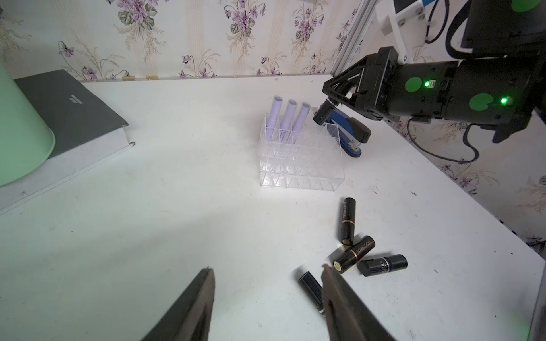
Q: What distance is the blue stapler from the robot's fingertips?
A: ~404 mm
